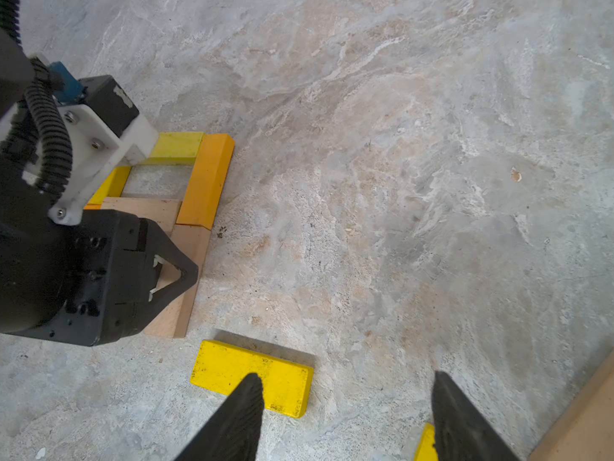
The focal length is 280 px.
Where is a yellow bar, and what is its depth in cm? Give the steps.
Location: (175, 146)
Endpoints: (173, 132), (173, 165)
Span in pixels = 165 - 132 = 33 px
Actual span ~ 3.3 cm
Depth = focal length * actual span / span in pixels = 280 * 3.3 / 33 = 28.0 cm
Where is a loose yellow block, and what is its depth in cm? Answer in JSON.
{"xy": [232, 365], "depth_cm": 21.7}
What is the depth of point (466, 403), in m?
0.078
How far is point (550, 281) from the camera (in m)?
0.206
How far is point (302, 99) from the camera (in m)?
0.307
